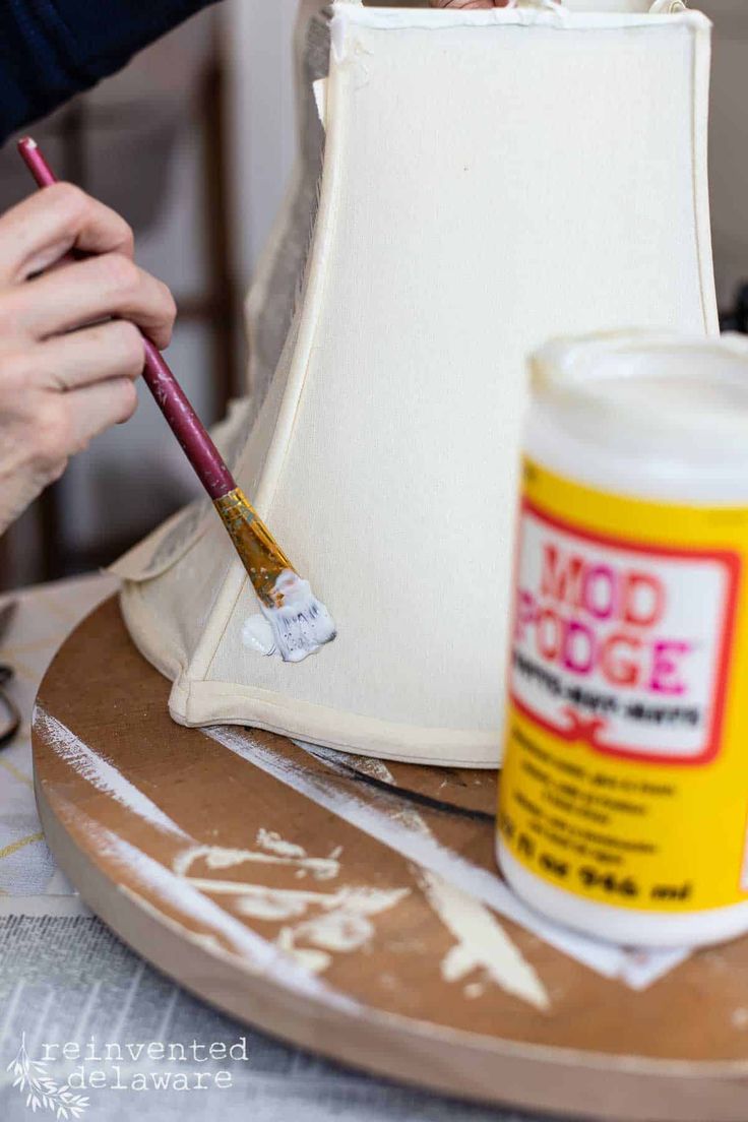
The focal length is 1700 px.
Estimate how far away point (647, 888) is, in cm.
44.4
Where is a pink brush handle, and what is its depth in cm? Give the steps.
Location: (160, 379)
Edges: (24, 137), (227, 494)
Size in pixels = sqrt((227 - 24)**2 + (494 - 137)**2) = 411 px
Actual size ~ 13.2 cm
Distance from the camera = focal length * actual size / size in pixels = 1700 * 13.2 / 411 = 54.6 cm
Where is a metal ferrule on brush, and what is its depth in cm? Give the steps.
Location: (253, 546)
Edges: (228, 492), (281, 605)
Size in pixels = sqrt((281 - 228)**2 + (605 - 492)**2) = 125 px
Actual size ~ 4.0 cm
Distance from the camera = focal length * actual size / size in pixels = 1700 * 4.0 / 125 = 54.4 cm
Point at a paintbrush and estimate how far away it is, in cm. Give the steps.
Location: (229, 500)
Edges: (22, 141), (314, 648)
Size in pixels = sqrt((314 - 22)**2 + (648 - 141)**2) = 585 px
Actual size ~ 18.8 cm
Distance from the camera = focal length * actual size / size in pixels = 1700 * 18.8 / 585 = 54.6 cm
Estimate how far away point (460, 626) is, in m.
0.528
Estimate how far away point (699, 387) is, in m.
0.452
